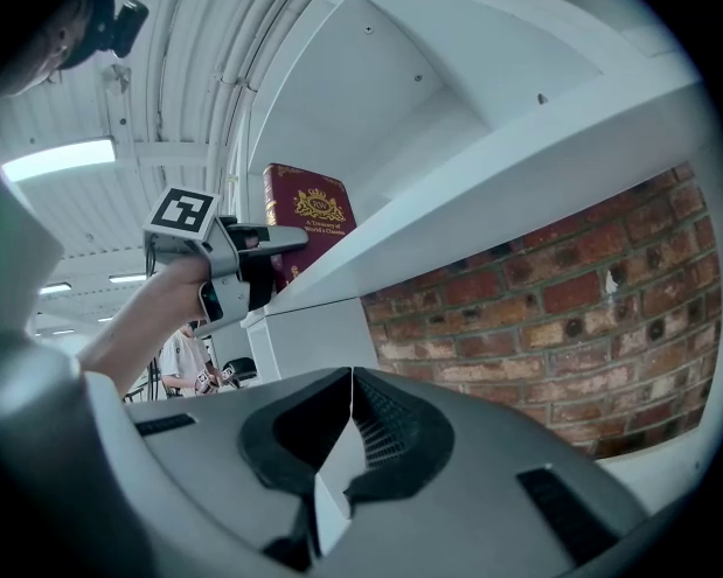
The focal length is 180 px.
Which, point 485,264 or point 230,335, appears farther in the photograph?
point 230,335

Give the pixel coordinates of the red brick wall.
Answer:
(544, 303)

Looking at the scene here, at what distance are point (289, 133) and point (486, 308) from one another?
50.0cm

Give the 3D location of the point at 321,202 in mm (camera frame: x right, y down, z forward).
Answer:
(-69, -152, 285)

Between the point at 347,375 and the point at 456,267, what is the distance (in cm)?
31.4

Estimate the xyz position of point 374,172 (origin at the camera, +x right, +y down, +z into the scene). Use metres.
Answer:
(0.030, -0.265, 0.355)

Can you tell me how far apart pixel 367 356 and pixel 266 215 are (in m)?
0.348

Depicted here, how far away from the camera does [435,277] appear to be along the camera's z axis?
36.2 cm

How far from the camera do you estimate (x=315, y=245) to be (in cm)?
25.4

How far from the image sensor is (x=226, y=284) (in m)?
0.155

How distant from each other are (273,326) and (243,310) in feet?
0.403

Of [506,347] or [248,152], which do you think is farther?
[248,152]

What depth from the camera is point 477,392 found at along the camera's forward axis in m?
0.314

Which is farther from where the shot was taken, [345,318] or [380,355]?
[380,355]

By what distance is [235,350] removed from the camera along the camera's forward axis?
1.963 metres

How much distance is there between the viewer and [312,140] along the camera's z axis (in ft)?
0.936

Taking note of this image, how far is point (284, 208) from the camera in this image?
235mm

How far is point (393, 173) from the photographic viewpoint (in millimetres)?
324

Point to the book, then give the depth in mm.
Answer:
(317,208), 275 mm
